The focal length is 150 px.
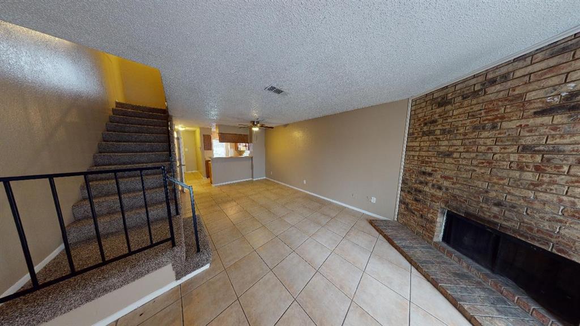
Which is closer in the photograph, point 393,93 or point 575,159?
point 575,159

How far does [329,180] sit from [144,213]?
135 inches

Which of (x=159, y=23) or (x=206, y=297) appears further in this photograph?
(x=206, y=297)

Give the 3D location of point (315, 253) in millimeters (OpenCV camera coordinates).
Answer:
(356, 1247, 2018)

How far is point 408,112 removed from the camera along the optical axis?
8.13 feet

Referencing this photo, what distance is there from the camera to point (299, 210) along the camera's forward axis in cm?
324

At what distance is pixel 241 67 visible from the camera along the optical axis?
1587 mm

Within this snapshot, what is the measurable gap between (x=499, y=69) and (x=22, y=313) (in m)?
4.26

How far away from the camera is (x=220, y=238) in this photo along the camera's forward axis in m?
2.31

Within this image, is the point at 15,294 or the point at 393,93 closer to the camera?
the point at 15,294

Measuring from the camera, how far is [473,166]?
1666 millimetres

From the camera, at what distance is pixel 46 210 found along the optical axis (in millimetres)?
1328

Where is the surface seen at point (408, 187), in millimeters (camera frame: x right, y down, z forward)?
(2029, 421, 2500)

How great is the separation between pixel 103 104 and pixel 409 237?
5519mm

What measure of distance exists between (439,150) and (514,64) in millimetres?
1004

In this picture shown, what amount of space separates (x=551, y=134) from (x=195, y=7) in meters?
2.90

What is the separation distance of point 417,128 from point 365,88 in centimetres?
112

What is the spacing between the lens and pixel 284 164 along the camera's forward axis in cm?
493

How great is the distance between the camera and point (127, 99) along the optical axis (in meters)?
3.99

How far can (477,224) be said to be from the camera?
1.64 meters

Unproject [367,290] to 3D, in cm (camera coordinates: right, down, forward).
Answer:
(82, 134, 153)

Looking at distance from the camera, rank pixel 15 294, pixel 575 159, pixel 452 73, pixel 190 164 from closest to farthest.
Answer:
pixel 15 294
pixel 575 159
pixel 452 73
pixel 190 164

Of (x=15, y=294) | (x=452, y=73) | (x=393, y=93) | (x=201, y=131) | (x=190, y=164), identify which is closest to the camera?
(x=15, y=294)
